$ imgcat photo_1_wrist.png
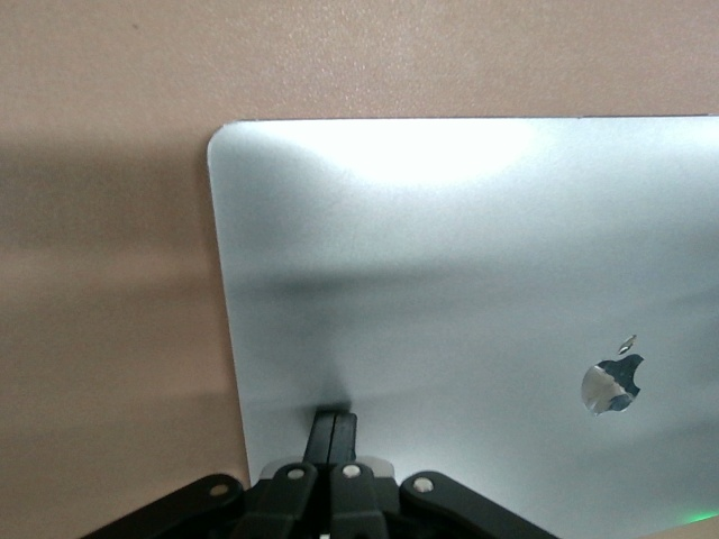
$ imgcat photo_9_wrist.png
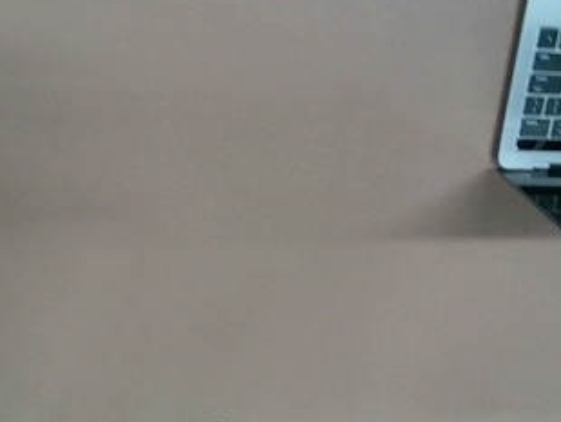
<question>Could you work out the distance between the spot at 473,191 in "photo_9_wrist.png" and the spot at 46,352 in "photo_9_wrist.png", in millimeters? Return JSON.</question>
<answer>{"estimate_mm": 396}</answer>
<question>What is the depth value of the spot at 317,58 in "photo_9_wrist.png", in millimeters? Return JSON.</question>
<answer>{"estimate_mm": 542}</answer>
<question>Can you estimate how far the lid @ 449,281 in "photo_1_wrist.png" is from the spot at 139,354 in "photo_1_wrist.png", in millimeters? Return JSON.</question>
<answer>{"estimate_mm": 109}</answer>
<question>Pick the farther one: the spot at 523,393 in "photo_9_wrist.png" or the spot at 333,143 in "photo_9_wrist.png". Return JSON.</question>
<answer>{"estimate": "spot at 523,393 in \"photo_9_wrist.png\""}</answer>
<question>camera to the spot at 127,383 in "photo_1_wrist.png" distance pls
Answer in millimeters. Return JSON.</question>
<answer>{"estimate_mm": 145}</answer>
